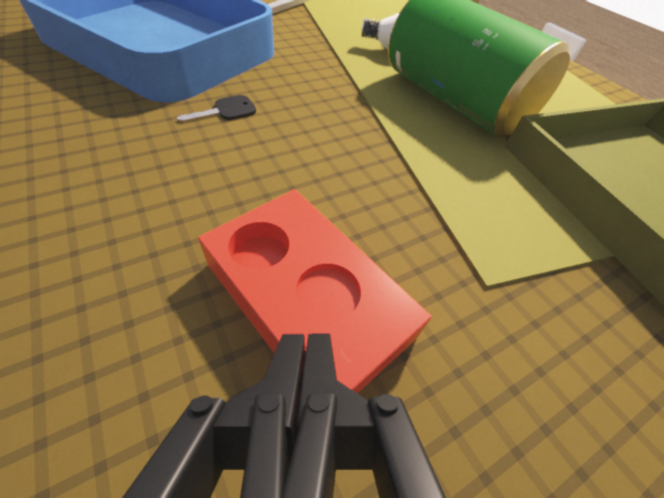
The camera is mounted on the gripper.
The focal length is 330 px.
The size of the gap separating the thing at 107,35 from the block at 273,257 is 15.0 cm.
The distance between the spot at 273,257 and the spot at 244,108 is 14.9 cm.
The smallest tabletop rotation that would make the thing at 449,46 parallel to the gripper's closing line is 55°.
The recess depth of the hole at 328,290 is 0.5 cm.
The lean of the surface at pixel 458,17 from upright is 59°.
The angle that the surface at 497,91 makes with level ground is 80°.
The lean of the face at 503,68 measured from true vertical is 31°.
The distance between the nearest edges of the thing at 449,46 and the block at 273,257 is 15.1 cm.
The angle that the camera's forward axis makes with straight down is 38°.
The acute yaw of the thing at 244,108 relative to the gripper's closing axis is 31°.
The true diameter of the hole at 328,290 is 2.7 cm.
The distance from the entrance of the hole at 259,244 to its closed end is 1.2 cm.
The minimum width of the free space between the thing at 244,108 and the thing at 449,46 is 12.3 cm.
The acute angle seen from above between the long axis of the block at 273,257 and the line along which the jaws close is 49°.
